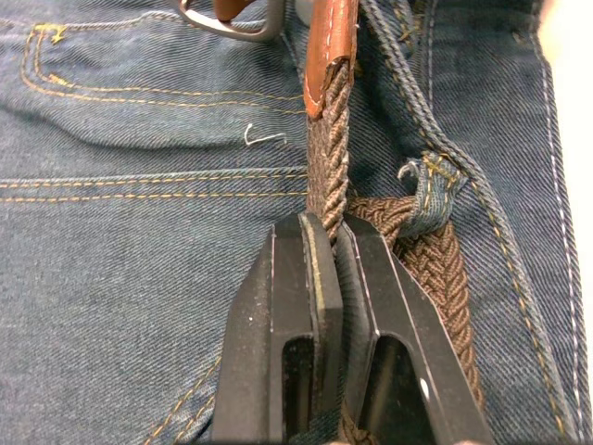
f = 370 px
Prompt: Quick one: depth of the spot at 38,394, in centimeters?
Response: I'd estimate 11.7 centimetres.

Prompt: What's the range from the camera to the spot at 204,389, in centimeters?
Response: Roughly 10.5 centimetres.

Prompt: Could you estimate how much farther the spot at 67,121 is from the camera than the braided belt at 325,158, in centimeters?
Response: About 7.1 centimetres.

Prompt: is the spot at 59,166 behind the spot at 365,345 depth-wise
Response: yes

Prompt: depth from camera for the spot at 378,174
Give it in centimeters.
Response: 10.6 centimetres from the camera.

